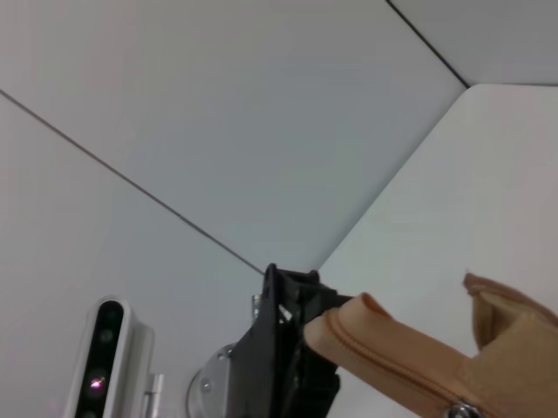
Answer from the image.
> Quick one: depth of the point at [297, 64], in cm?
Approx. 70.8 centimeters
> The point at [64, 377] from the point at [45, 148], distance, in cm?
Approx. 32.1 centimeters
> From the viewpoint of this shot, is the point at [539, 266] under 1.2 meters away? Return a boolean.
True
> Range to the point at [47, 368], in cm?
Approx. 73.0 centimeters
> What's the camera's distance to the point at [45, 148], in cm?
Approx. 65.2 centimeters
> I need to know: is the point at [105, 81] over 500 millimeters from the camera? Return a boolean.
True
